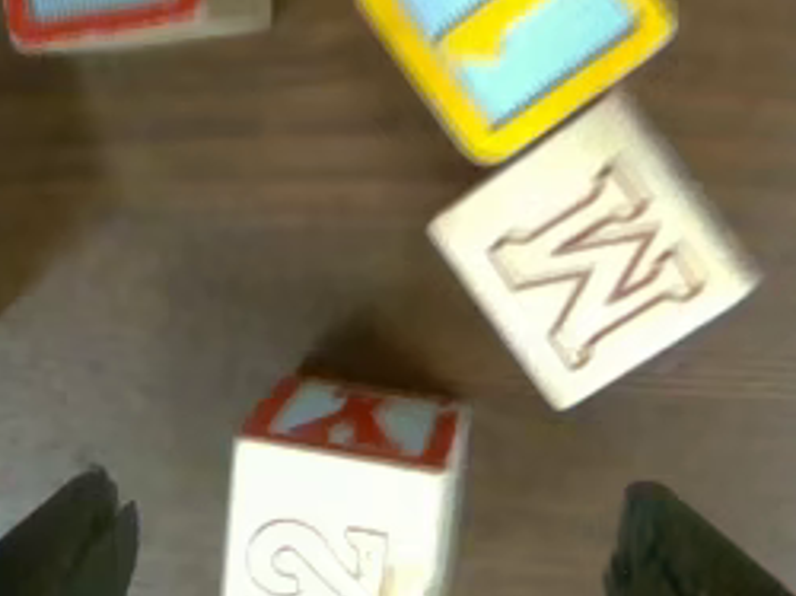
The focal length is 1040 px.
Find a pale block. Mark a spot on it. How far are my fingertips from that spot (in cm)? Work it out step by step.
Where the fingertips would meet: at (361, 533), depth ≈ 9.5 cm
Pale block: at (597, 256), depth ≈ 13.1 cm
Ahead = object depth - fingertip depth = 13.1 - 9.5 = 3.6 cm
Right of the fingertips ≈ 3.0 cm
Down from the fingertips ≈ -2.2 cm
Distance = √(ahead² + right² + down²) = √(3.6² + 3.0² + (-2.2)²) = 5.2 cm
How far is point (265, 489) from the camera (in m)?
0.145
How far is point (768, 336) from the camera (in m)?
0.157
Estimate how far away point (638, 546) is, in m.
0.086
